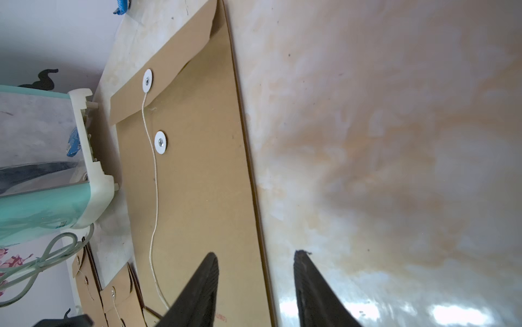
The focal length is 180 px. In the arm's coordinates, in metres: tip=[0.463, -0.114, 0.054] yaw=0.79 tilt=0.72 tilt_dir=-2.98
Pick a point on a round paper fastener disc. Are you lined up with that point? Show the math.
Round paper fastener disc: pixel (160, 139)
Going straight down, the gripper lands at: (286, 233)
Gap right in the image ≈ -0.157 m
Gap up in the image ≈ 0.062 m
Image right, in the arm's axes = (cos(yaw), sin(yaw)) = (cos(0.79), sin(0.79)) = (0.704, 0.710)
Image up, in the arm's axes = (-sin(yaw), cos(yaw)) = (-0.710, 0.704)
Move = gap right · image right + gap up · image up = -0.157 · (0.704, 0.710) + 0.062 · (-0.710, 0.704) = (-0.155, -0.068) m
New position = tip + move = (0.463, -0.114) + (-0.155, -0.068) = (0.308, -0.182) m
Length of the move = √((-0.155)² + (-0.068)²) = 0.169 m
Lined up (within 0.02 m)? 0.169 ≥ 0.02, so no
